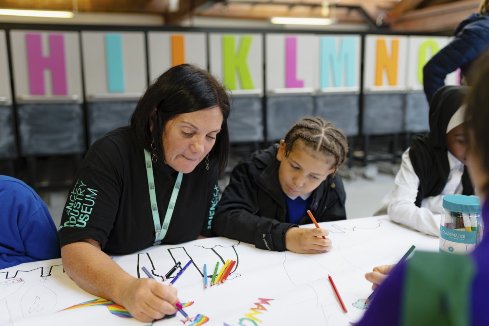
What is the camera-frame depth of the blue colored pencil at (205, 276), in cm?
93.6
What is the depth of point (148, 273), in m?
0.940
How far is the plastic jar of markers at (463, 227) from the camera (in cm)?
105.0
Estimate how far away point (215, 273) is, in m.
0.938
